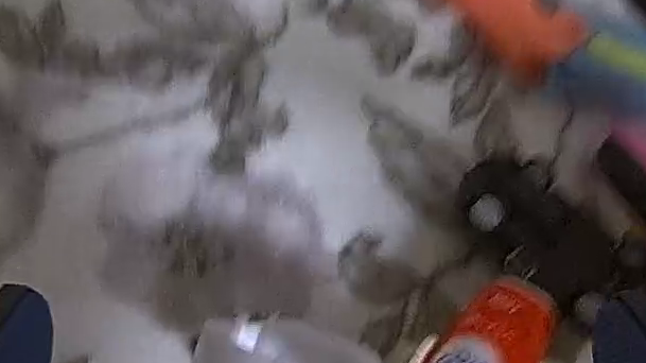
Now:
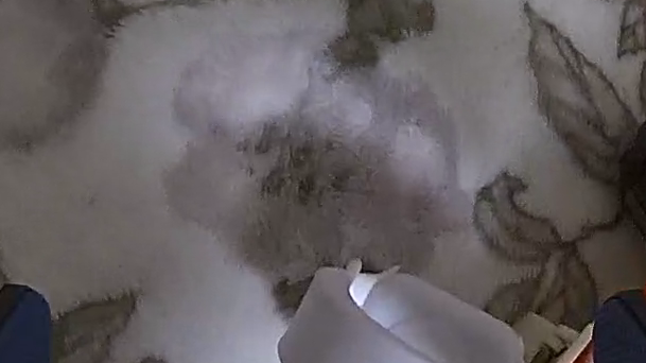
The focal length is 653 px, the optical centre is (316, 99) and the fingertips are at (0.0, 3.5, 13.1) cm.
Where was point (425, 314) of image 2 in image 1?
[305, 348]
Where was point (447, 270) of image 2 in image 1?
[323, 314]
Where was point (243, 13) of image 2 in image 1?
[140, 141]
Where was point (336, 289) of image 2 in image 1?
[224, 332]
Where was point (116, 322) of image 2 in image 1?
out of view
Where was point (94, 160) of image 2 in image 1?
[45, 263]
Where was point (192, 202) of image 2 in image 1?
[119, 286]
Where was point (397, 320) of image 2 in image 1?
[281, 353]
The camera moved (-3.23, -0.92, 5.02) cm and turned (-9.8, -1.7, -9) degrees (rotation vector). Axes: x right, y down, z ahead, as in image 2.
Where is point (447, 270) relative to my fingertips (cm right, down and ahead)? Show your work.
Same point in image 1: (323, 314)
Lens distortion: small
Without the rotation = (323, 314) rotated by (9.8, 1.7, 9) degrees = (318, 196)
Disparity in x = 318 - 447 = -129 px
Pixels from centre = 318 - 316 = 2 px
Depth = (focal length × move right - pixels from centre × move ahead) / disparity = (653 × (-3.23) - 2 × 5.02) / (-129) = (-2109.19 - 10.04) / (-129) = -2119.23 / (-129) = 16.4 cm
Right of the camera ≈ 3.4 cm
Down from the camera ≈ 4.5 cm
From the fingertips = (right, down, depth) - fingertips = (3.4, 4.5, 16.4) - (0.0, 3.5, 13.1) = (3.4, 1.0, 3.3) cm
If I closed now, would that point be between the fingertips? no
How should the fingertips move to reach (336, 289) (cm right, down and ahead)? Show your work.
Same point in image 1: (224, 332)
Lens distortion: too large to triangulate
Estimated depth ≈ 12.4 cm
Right of the camera = (x - centre x) × depth / focal length = (336 - 316) × 12.4 / 653 = 0.4 cm
Down from the camera = (y - centre y) × depth / focal length = (289 - 99) × 12.4 / 653 = 3.6 cm
From the fingertips = (right, down, depth) - fingertips = (0.4, 3.6, 12.4) - (0.0, 3.5, 13.1) = (0.4, 0.1, -0.7) cm
If I closed now, would that point be between the fingertips? yes
